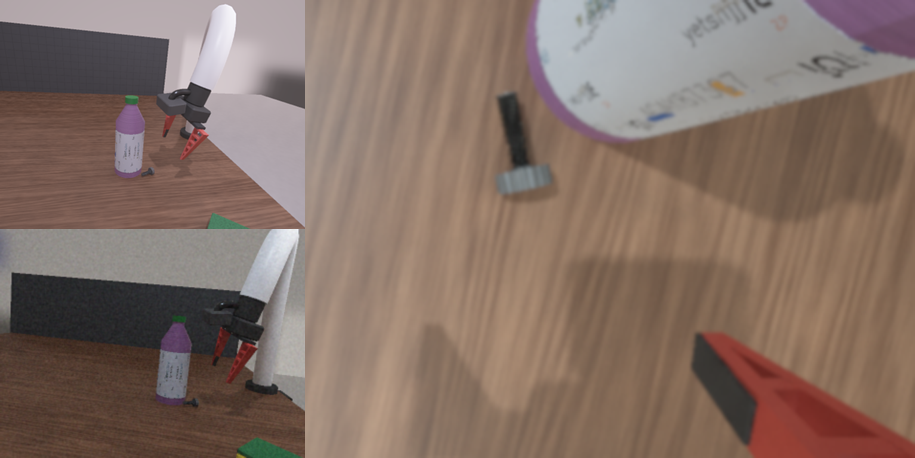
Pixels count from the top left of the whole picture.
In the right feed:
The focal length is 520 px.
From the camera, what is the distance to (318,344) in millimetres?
161

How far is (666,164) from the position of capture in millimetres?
208

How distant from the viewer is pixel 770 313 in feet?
0.754

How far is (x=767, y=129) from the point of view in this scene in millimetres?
224

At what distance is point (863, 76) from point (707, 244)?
0.119m

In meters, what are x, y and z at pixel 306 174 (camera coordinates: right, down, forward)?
(-0.102, -0.019, 0.157)

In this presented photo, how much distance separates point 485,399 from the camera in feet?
0.609

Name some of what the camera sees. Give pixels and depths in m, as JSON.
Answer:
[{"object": "bolt", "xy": [515, 150], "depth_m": 0.173}]

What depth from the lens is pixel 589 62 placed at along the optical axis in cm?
14.2

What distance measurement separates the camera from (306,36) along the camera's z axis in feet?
0.509

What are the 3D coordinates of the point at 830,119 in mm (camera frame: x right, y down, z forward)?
(83, -43, 234)

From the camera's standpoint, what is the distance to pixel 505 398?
0.189 metres
